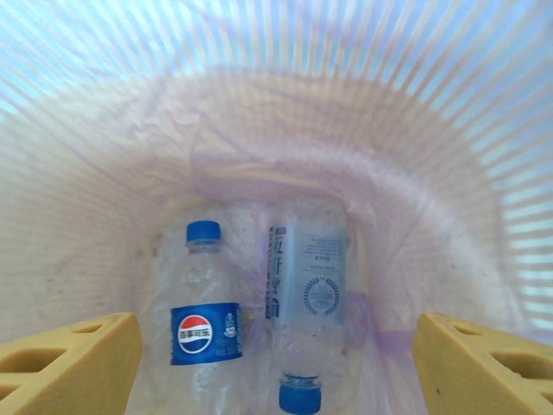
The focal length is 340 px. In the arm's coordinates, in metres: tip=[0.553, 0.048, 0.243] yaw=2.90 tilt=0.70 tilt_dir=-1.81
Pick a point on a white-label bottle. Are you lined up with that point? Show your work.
White-label bottle: at (311, 294)
Where the gripper would land if lowered vertically: (278, 301)
Error right in the picture ≈ 0.025 m
Error up in the picture ≈ 0.005 m
Picture right, in the arm's axes = (cos(yaw), sin(yaw)) = (cos(2.90), sin(2.90)) = (-0.971, 0.239)
Picture up, in the arm's axes = (-sin(yaw), cos(yaw)) = (-0.239, -0.971)
Move = error right × picture right + error up × picture up = 0.025 × (-0.971, 0.239) + 0.005 × (-0.239, -0.971) = (-0.025, 0.001) m
New position = tip + move = (0.553, 0.048) + (-0.025, 0.001) = (0.528, 0.049) m
Length of the move = √((-0.025)² + 0.001²) = 0.025 m
Lined up (within 0.02 m)? 0.025 ≥ 0.02, so no
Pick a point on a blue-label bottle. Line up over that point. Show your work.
Blue-label bottle: at (205, 322)
Where the gripper would land if lowered vertically: (278, 301)
Error right in the picture ≈ -0.054 m
Error up in the picture ≈ -0.015 m
Picture right, in the arm's axes = (cos(yaw), sin(yaw)) = (cos(2.90), sin(2.90)) = (-0.971, 0.239)
Picture up, in the arm's axes = (-sin(yaw), cos(yaw)) = (-0.239, -0.971)
Move = error right × picture right + error up × picture up = -0.054 × (-0.971, 0.239) + (-0.015) × (-0.239, -0.971) = (0.056, 0.002) m
New position = tip + move = (0.553, 0.048) + (0.056, 0.002) = (0.609, 0.050) m
Length of the move = √(0.056² + 0.002²) = 0.056 m
Lined up already (within 0.02 m)? 0.056 ≥ 0.02, so no
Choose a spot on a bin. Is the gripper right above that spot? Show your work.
Bin: at (449, 173)
Where the gripper would land if lowered vertically: (278, 301)
Error right in the picture ≈ 0.076 m
Error up in the picture ≈ 0.060 m
Picture right, in the arm's axes = (cos(yaw), sin(yaw)) = (cos(2.90), sin(2.90)) = (-0.971, 0.239)
Picture up, in the arm's axes = (-sin(yaw), cos(yaw)) = (-0.239, -0.971)
Move = error right × picture right + error up × picture up = 0.076 × (-0.971, 0.239) + 0.060 × (-0.239, -0.971) = (-0.088, -0.040) m
New position = tip + move = (0.553, 0.048) + (-0.088, -0.040) = (0.465, 0.008) m
Length of the move = √((-0.088)² + (-0.040)²) = 0.097 m
Lined up (within 0.02 m)? 0.097 ≥ 0.02, so no
